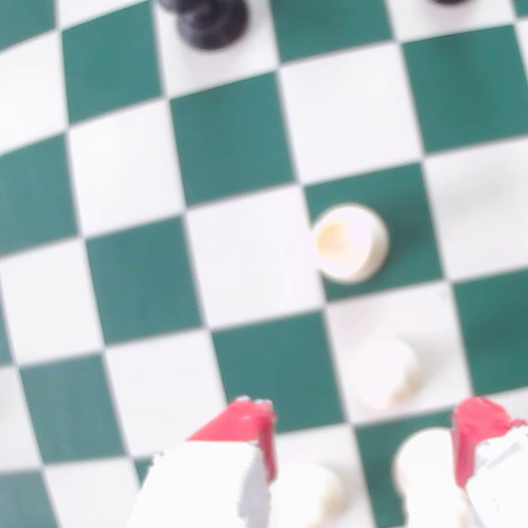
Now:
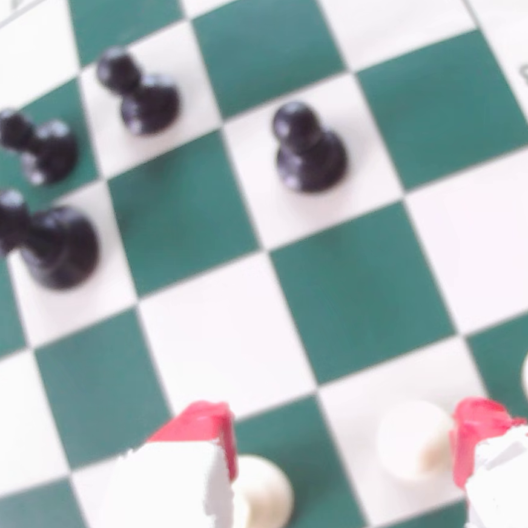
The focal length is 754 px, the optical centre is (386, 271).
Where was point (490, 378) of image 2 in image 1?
out of view
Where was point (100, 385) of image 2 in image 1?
[232, 133]
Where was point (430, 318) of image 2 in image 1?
[522, 116]
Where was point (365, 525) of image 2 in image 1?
[446, 275]
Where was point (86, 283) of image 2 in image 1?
[232, 46]
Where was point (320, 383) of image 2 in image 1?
[427, 153]
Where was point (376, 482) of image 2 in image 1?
[461, 241]
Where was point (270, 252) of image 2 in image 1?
[402, 44]
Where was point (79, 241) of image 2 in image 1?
[235, 11]
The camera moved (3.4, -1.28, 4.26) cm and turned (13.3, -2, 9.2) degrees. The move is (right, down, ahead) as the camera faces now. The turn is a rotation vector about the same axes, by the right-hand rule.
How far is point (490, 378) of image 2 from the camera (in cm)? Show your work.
Match in image 1: out of view, so can't triangulate
Depth: about 17.4 cm
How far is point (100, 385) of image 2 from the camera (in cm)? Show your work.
Match in image 1: (232, 133)
Lens distortion: too large to triangulate
Depth: about 18.0 cm
